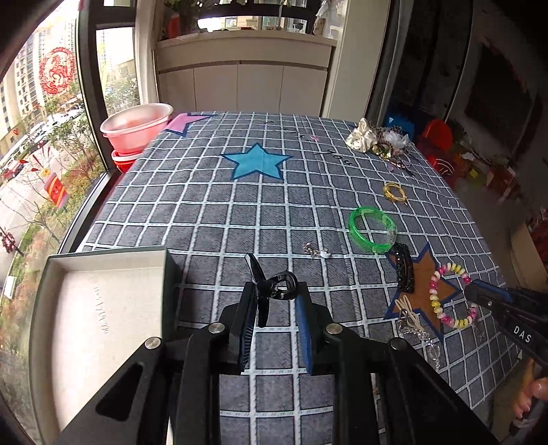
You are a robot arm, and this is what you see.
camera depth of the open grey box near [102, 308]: 6.6 inches.
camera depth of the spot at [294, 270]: 9.3 inches.
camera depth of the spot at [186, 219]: 10.6 inches.
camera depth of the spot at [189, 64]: 36.6 inches.
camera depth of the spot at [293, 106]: 49.7 inches.
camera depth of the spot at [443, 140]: 48.5 inches.
